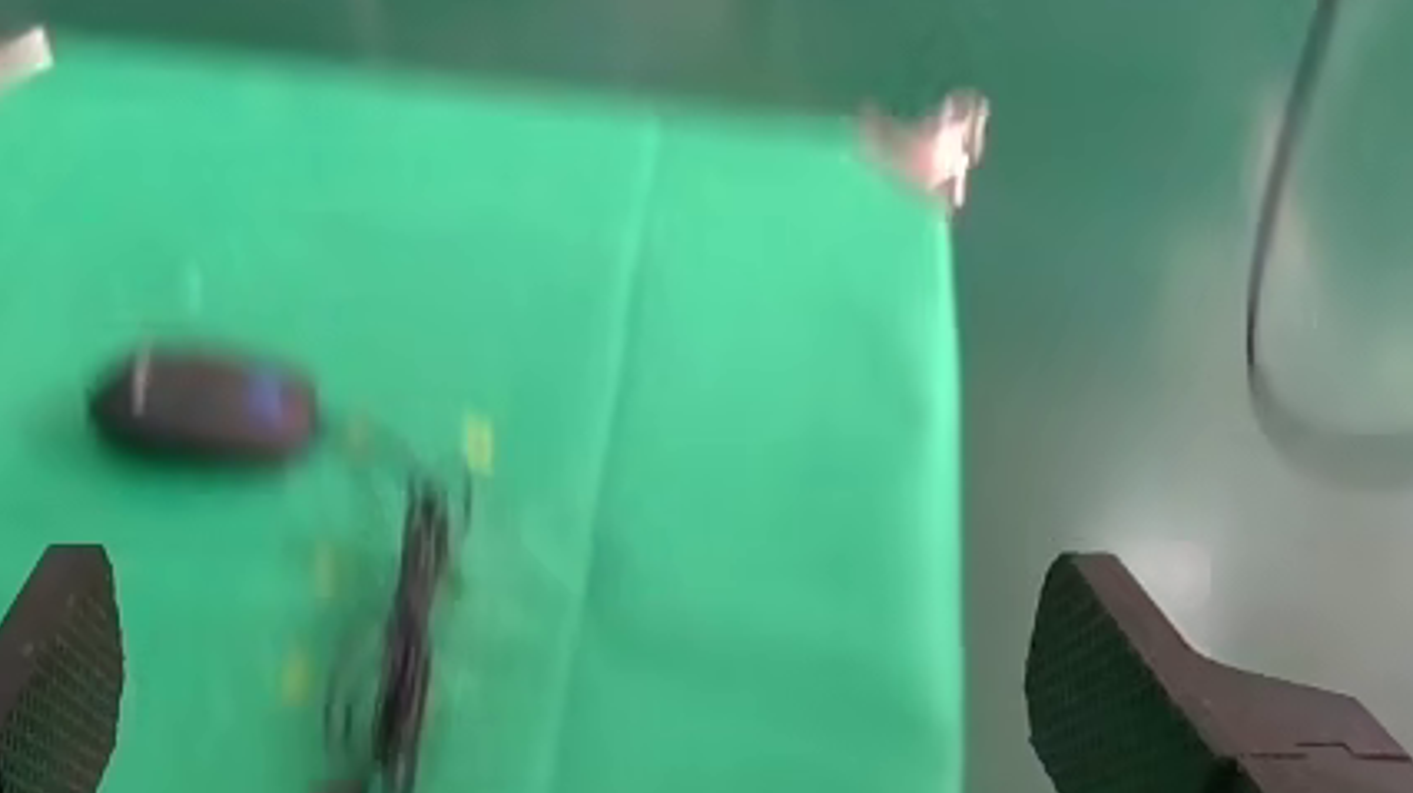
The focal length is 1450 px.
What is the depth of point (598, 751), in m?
0.56
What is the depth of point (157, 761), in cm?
56.2
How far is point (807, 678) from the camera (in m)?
0.58
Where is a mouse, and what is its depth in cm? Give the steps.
Location: (217, 406)
Endpoints: (91, 395), (318, 416)
Span in the image = √((318 - 91)² + (416 - 395)²) = 228 px
Actual span ≈ 10.4 cm
Depth = focal length × actual span / span in the image = 1450 × 10.4 / 228 = 66.1 cm
